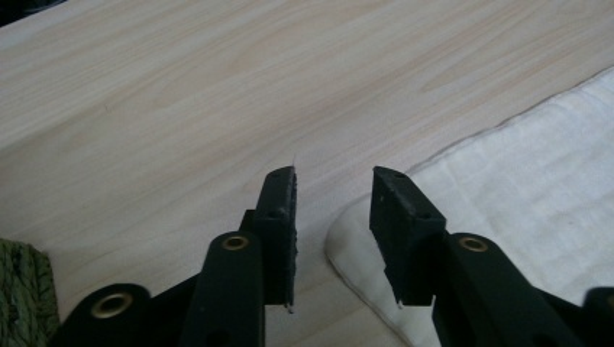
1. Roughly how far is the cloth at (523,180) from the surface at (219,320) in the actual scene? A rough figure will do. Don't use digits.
One hundred thirty-eight millimetres.
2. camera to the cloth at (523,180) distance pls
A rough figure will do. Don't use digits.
One hundred thirty-five millimetres.
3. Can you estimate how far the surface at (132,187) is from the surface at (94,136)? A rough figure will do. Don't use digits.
Thirty-nine millimetres.
